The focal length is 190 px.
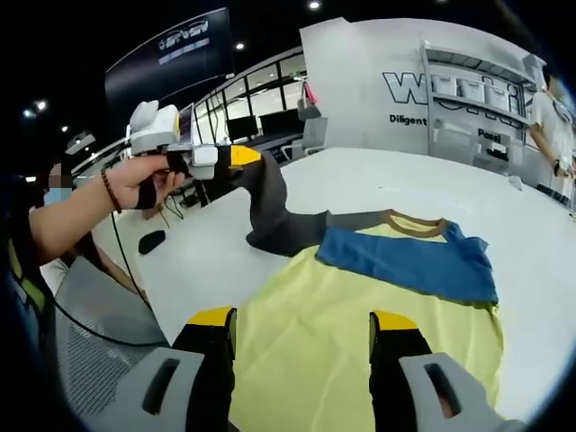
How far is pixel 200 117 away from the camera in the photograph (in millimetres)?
4880

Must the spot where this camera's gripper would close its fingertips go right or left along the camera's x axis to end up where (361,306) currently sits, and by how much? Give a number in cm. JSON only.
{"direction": "right", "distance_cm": 6.7}

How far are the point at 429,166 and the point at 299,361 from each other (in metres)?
0.849

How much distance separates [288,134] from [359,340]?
2.818 m

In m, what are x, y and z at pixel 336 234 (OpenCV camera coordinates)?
(0.068, 0.016, 0.338)

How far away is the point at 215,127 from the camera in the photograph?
4751mm

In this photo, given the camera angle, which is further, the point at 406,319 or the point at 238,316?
the point at 238,316

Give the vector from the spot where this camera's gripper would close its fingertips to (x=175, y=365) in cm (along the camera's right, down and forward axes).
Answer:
(-5.3, -0.8, -8.7)

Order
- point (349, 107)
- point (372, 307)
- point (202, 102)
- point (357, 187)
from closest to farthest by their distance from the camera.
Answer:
1. point (372, 307)
2. point (357, 187)
3. point (349, 107)
4. point (202, 102)

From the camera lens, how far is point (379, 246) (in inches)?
11.72

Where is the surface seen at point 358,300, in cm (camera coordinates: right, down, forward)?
(7.7, 9.5, 22.2)

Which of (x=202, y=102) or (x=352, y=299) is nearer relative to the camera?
(x=352, y=299)

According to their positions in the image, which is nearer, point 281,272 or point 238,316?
point 238,316

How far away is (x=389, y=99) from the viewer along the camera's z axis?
193.3 cm

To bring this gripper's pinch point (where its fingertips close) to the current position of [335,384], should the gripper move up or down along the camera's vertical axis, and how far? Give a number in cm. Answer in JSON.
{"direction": "down", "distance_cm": 10.1}

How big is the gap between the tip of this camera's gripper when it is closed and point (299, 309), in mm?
111

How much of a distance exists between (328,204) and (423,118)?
2472mm

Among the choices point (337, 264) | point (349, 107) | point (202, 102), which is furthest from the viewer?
point (202, 102)

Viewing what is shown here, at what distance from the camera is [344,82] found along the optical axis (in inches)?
81.56

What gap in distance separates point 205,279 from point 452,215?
537 millimetres

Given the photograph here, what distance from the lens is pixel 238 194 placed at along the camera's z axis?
62.6 cm

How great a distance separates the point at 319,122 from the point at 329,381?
2.377 m

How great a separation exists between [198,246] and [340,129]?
2725 millimetres

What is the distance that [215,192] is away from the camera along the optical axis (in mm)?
2615

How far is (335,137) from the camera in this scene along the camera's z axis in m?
2.631

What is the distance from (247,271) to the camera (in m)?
0.302

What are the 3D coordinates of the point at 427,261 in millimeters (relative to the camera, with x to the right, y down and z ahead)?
(201, 56, 246)
